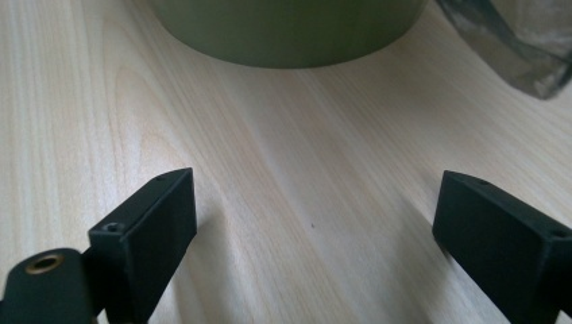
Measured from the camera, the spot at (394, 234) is 9.9 cm away.
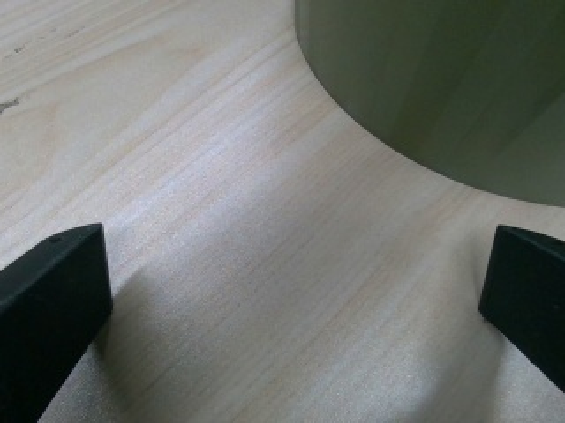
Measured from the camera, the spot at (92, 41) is 13.5 cm away.
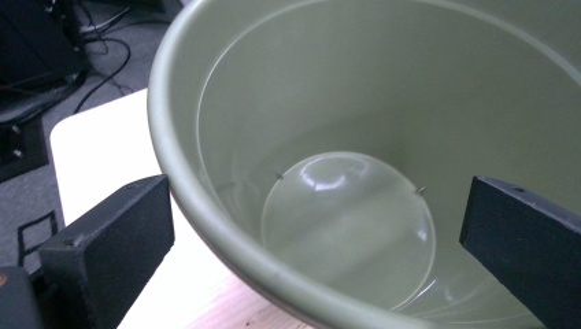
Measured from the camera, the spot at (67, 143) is 34.5 cm away.
